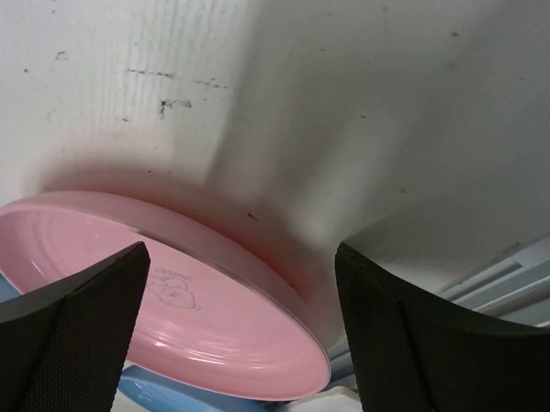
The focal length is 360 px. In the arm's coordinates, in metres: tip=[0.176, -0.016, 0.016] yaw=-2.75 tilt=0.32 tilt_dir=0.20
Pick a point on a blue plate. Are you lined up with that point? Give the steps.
Blue plate: at (184, 405)
Where the gripper would land: (249, 232)
Offset right in the picture ≈ -0.088 m
Offset up in the picture ≈ -0.362 m
Picture right, in the arm's axes = (cos(yaw), sin(yaw)) = (cos(-2.75), sin(-2.75)) = (-0.924, -0.382)
Picture up, in the arm's axes = (-sin(yaw), cos(yaw)) = (0.382, -0.924)
Move = offset right × picture right + offset up × picture up = -0.088 × (-0.924, -0.382) + (-0.362) × (0.382, -0.924) = (-0.057, 0.368) m
New position = tip + move = (0.176, -0.016) + (-0.057, 0.368) = (0.119, 0.352) m
Distance to move = √((-0.057)² + 0.368²) = 0.372 m
Lined up (within 0.02 m)? 0.372 ≥ 0.02, so no
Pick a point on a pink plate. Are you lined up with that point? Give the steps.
Pink plate: at (220, 325)
Where the gripper would land: (249, 232)
Offset right in the picture ≈ -0.020 m
Offset up in the picture ≈ -0.100 m
Picture right, in the arm's axes = (cos(yaw), sin(yaw)) = (cos(-2.75), sin(-2.75)) = (-0.924, -0.382)
Picture up, in the arm's axes = (-sin(yaw), cos(yaw)) = (0.382, -0.924)
Move = offset right × picture right + offset up × picture up = -0.020 × (-0.924, -0.382) + (-0.100) × (0.382, -0.924) = (-0.020, 0.100) m
New position = tip + move = (0.176, -0.016) + (-0.020, 0.100) = (0.156, 0.084) m
Distance to move = √((-0.020)² + 0.100²) = 0.102 m
Lined up (within 0.02 m)? 0.102 ≥ 0.02, so no
